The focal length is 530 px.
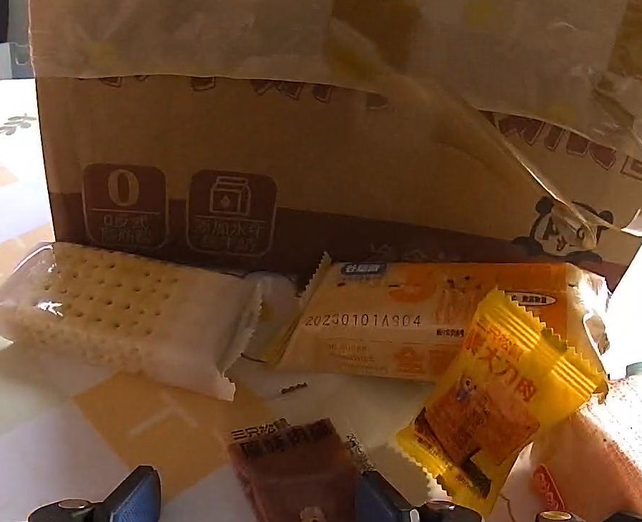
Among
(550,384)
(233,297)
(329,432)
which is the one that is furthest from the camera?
(233,297)

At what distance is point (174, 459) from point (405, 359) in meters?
0.086

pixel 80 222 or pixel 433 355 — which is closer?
pixel 433 355

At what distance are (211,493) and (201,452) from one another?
0.016 metres

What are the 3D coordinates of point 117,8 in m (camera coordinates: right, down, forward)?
(-0.066, -0.090, 0.162)

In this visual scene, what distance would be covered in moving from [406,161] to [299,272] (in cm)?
7.1

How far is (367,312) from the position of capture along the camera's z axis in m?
0.188

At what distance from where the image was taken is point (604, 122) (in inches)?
7.85

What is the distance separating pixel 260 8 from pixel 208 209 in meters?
0.087

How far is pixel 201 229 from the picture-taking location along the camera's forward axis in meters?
0.225

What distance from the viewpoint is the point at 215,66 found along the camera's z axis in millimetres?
178

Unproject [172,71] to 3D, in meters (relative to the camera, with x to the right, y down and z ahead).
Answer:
(-0.050, -0.069, 0.177)

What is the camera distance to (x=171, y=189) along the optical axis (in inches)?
8.33

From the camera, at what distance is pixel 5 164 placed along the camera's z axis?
0.295 m

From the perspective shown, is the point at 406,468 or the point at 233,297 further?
the point at 233,297

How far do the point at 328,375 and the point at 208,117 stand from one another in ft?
0.356

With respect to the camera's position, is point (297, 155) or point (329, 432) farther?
point (297, 155)

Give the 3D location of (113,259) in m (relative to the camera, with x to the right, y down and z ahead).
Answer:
(-0.084, -0.002, 0.210)

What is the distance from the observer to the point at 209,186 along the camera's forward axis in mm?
212

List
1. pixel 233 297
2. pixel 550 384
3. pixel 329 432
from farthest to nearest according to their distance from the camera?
pixel 233 297, pixel 329 432, pixel 550 384

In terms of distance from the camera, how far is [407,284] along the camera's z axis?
19.4cm

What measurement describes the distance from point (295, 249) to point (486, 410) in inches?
4.35

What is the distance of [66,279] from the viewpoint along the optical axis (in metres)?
0.196
